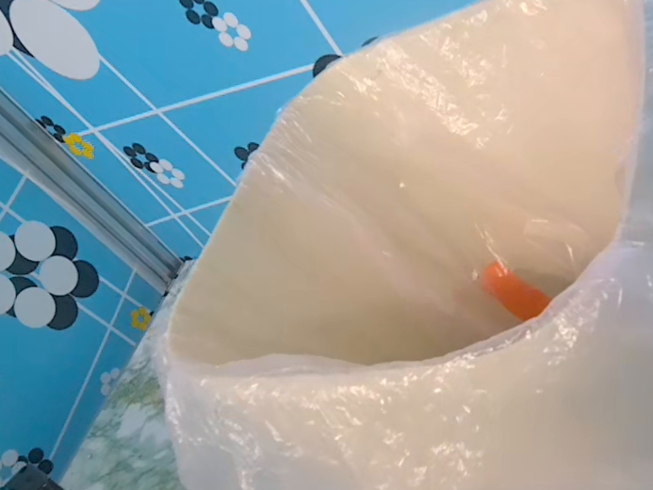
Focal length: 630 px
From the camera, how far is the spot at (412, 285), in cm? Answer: ~37.6 centimeters
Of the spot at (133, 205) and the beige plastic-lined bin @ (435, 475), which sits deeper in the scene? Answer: the spot at (133, 205)
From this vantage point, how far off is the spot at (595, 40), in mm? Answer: ~288 millimeters
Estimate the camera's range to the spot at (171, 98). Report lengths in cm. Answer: ~73.6 centimeters
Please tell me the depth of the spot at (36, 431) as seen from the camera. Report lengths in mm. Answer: ~839 millimeters
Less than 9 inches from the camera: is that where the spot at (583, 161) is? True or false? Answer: false
